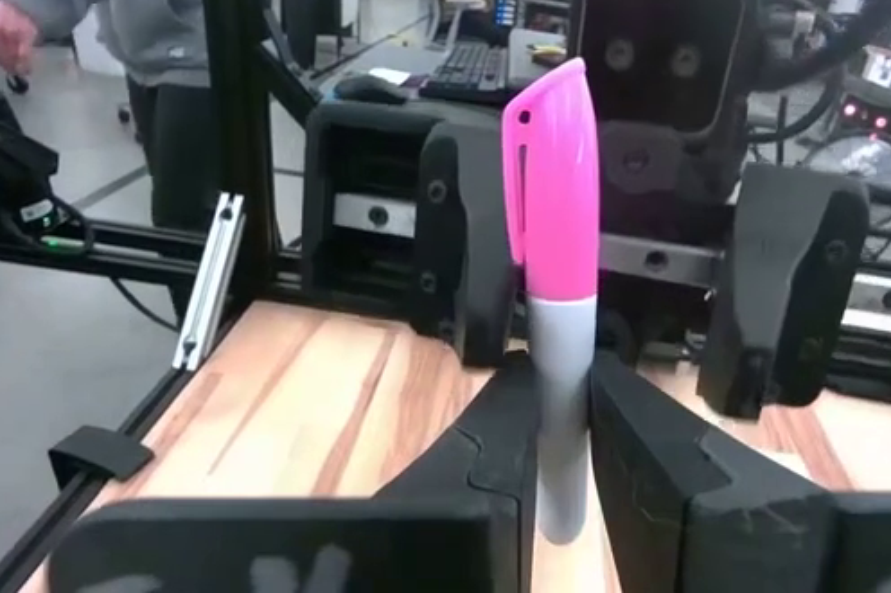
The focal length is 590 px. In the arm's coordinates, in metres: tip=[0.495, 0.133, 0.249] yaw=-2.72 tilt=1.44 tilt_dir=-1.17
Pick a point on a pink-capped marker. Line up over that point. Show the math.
Pink-capped marker: at (554, 216)
Spot straight below the gripper: (562, 372)
Offset right in the image: about -0.008 m
Offset up in the image: about -0.001 m
Image right, in the arm's axes = (cos(yaw), sin(yaw)) = (cos(-2.72), sin(-2.72)) = (-0.912, -0.409)
Image up, in the arm's axes = (-sin(yaw), cos(yaw)) = (0.409, -0.912)
Move = offset right * image right + offset up * image up = -0.008 * (-0.912, -0.409) + (-0.001) * (0.409, -0.912) = (0.007, 0.004) m
Target = tip + move = (0.495, 0.133) + (0.007, 0.004) = (0.502, 0.137) m
Length of the move = sqrt(0.007^2 + 0.004^2) = 0.008 m
Already lined up (within 0.02 m)? 0.008 < 0.02, so yes
